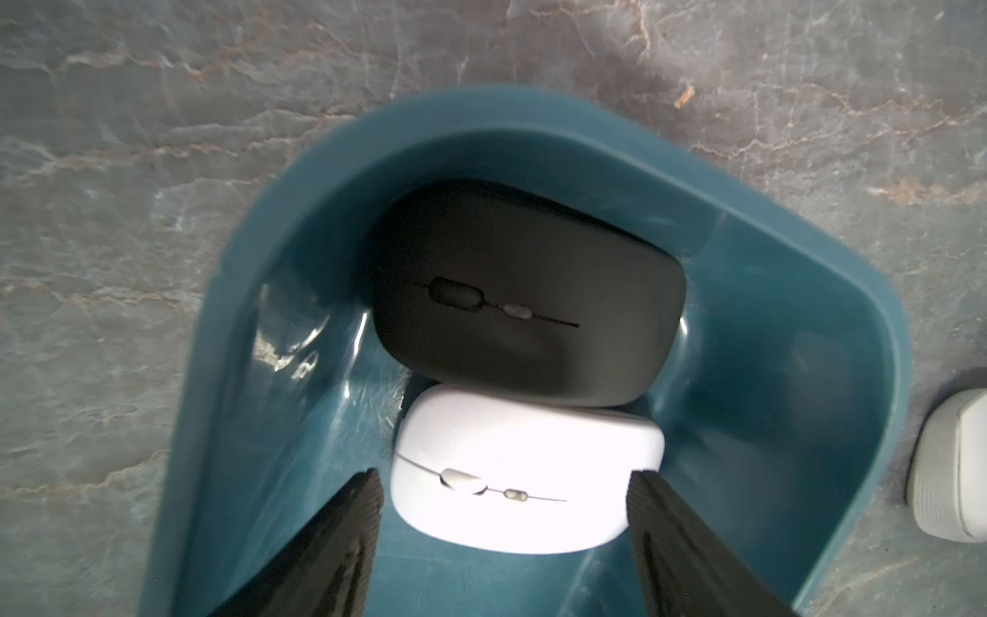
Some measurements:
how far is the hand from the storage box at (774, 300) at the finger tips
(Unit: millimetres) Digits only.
97
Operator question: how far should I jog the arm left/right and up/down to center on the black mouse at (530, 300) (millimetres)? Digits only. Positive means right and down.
(+10, -40)
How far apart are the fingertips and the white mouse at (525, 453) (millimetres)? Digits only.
25
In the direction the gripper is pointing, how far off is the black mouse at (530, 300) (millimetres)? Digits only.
32
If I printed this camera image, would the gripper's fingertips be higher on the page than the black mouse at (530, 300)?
no
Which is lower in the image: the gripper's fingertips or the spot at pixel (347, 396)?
the gripper's fingertips
